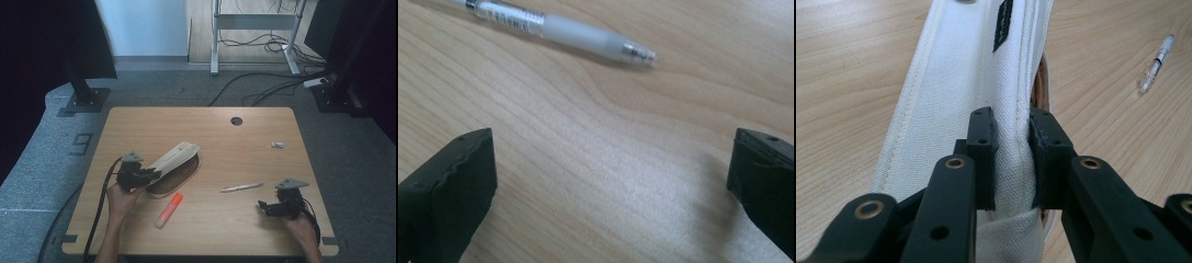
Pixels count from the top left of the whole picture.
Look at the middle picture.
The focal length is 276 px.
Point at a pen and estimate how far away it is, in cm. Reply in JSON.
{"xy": [522, 18], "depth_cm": 13.1}
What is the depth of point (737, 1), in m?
0.143
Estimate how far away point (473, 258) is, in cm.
9.4
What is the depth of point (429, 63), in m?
0.131
